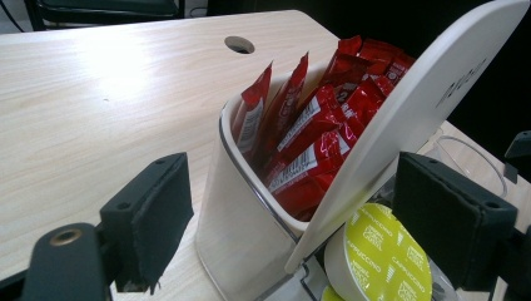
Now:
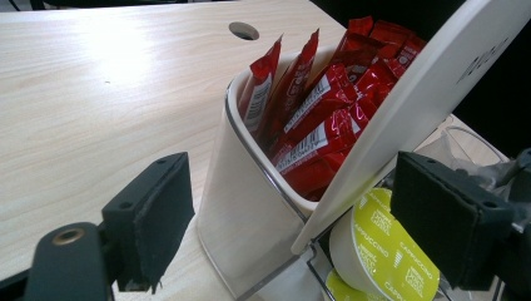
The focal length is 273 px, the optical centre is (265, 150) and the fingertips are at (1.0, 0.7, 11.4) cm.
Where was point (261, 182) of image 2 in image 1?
[253, 201]
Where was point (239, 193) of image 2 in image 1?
[234, 212]
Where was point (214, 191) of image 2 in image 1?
[211, 206]
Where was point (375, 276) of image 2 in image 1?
[367, 292]
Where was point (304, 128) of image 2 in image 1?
[296, 148]
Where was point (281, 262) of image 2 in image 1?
[276, 280]
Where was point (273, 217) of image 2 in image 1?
[266, 236]
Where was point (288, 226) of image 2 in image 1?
[281, 245]
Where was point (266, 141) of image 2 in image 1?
[260, 159]
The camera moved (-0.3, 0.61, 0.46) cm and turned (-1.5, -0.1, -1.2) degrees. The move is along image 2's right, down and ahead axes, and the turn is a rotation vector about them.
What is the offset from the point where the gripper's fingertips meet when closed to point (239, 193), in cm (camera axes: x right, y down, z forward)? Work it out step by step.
Match in image 1: (234, 212)
Lens distortion: small
With the camera's turn undone = (234, 212) rotated by (1.5, 0.1, 1.2) degrees = (233, 204)
Parallax in y = 204 - 193 = 11 px
Pixels from centre = 204 - 150 = 54 px
Depth = (focal length · move down - pixels from centre · move ahead) / parallax = (273 · 0.61 - 54 · 0.46) / 11 = (166.53 - 24.84) / 11 = 141.69 / 11 = 12.9 cm
Right of the camera = (x - centre x) · depth / focal length = (239 - 265) · 12.9 / 273 = -1.2 cm
Down from the camera = (y - centre y) · depth / focal length = (193 - 150) · 12.9 / 273 = 2.0 cm
From the fingertips = (right, down, depth) - fingertips = (-1.2, 2.0, 12.9) - (1.0, 0.7, 11.4) = (-2.2, 1.3, 1.5) cm
Between the fingers? maybe
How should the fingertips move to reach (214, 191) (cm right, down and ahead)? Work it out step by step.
Match in image 1: (211, 206)
Lens distortion: small
With the camera's turn undone = (211, 206) rotated by (1.5, 0.1, 1.2) degrees = (211, 197)
Parallax in y = 197 - 191 = 6 px, too small to triangulate
Depth by eye ≈ 15.4 cm
Right of the camera = (x - centre x) · depth / focal length = (214 - 265) · 15.4 / 273 = -2.9 cm
Down from the camera = (y - centre y) · depth / focal length = (191 - 150) · 15.4 / 273 = 2.3 cm
From the fingertips = (right, down, depth) - fingertips = (-2.9, 2.3, 15.4) - (1.0, 0.7, 11.4) = (-3.9, 1.6, 4.0) cm
Between the fingers? no
